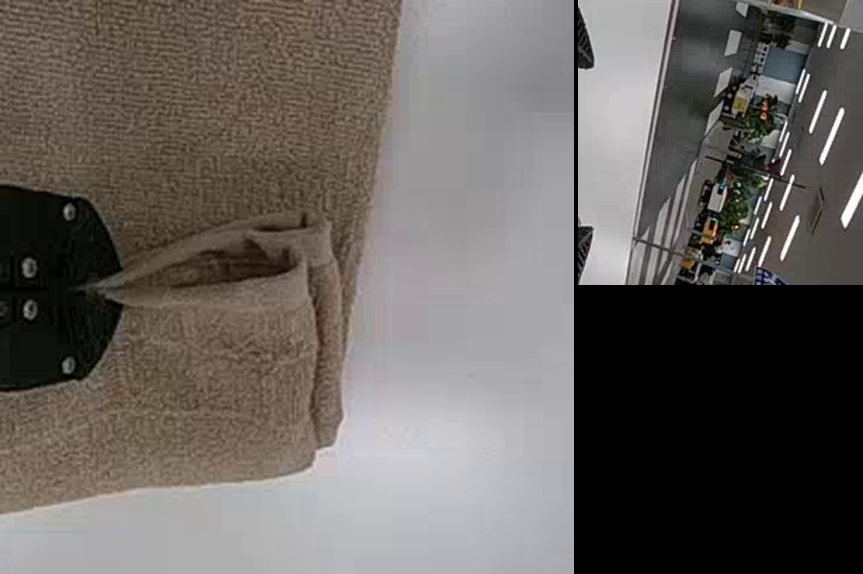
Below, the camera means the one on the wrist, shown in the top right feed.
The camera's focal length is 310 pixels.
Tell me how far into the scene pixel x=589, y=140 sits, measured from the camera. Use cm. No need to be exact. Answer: It's about 41 centimetres away.
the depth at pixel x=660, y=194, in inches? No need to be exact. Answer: I'd say 172 inches.
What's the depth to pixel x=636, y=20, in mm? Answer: I'd estimate 434 millimetres.
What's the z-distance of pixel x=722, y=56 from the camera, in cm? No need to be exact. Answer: 605 centimetres, roughly.
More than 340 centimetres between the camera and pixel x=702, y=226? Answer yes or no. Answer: Yes
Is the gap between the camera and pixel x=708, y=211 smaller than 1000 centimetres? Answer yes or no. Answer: Yes
